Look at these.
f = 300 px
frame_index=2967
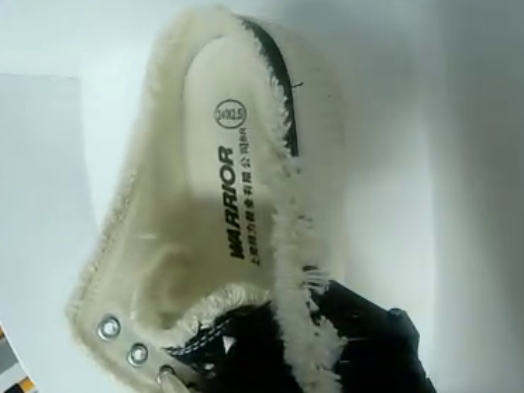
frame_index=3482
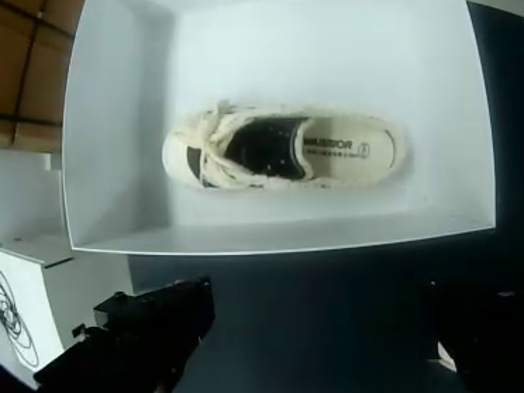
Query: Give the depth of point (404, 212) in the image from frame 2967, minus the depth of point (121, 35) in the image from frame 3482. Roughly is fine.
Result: -15 cm
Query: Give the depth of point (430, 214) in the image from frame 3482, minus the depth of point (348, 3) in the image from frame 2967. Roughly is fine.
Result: 13 cm
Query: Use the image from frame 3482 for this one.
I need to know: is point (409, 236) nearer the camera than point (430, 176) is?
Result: yes
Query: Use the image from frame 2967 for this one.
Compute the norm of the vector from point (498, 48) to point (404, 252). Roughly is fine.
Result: 14 cm
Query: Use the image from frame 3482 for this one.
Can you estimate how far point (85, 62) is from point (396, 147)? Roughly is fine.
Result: 35 cm
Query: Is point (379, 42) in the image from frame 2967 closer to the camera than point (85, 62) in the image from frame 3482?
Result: yes
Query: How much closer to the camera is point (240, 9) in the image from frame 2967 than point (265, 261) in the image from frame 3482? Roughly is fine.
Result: 18 cm
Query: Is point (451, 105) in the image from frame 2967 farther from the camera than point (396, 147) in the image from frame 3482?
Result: no
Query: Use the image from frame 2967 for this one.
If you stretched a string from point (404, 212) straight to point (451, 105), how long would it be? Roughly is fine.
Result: 7 cm
